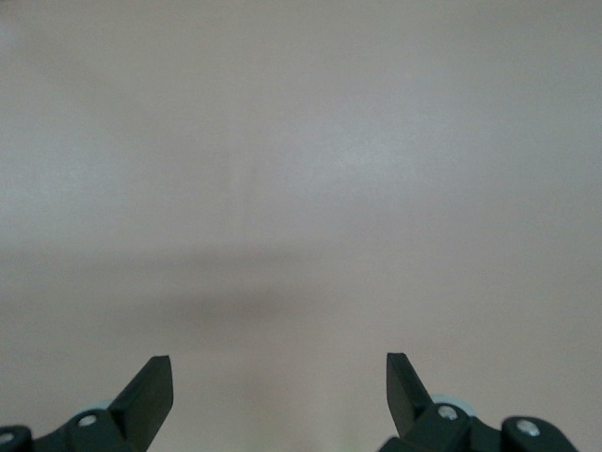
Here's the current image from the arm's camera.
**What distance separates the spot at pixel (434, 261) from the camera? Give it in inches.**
26.4

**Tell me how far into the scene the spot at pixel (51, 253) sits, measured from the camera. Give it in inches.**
27.1

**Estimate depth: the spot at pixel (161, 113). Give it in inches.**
25.8

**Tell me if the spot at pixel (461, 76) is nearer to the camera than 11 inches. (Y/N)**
N

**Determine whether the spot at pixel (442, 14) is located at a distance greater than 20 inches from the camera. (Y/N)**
Y

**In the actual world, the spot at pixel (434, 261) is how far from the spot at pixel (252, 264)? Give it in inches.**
13.2

